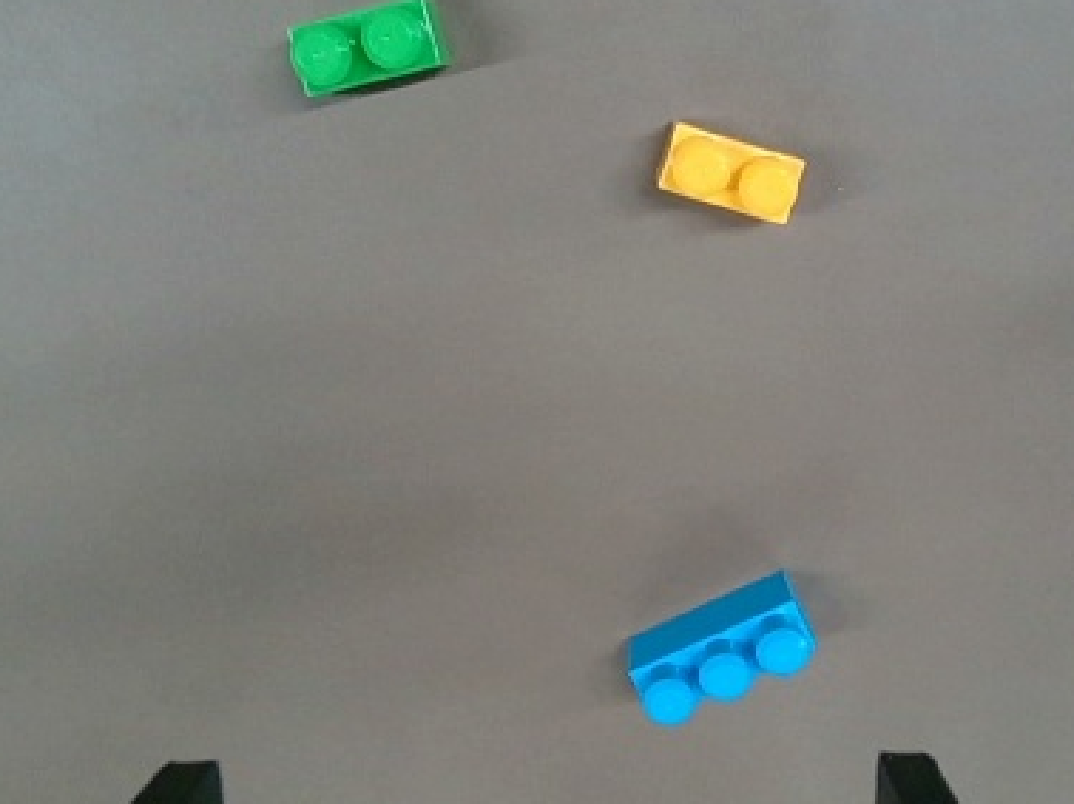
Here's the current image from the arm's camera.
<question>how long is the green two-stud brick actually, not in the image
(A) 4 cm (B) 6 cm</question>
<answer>B</answer>
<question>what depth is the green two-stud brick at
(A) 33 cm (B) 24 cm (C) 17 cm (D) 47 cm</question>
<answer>D</answer>
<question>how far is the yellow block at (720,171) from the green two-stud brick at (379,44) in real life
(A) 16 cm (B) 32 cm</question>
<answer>A</answer>
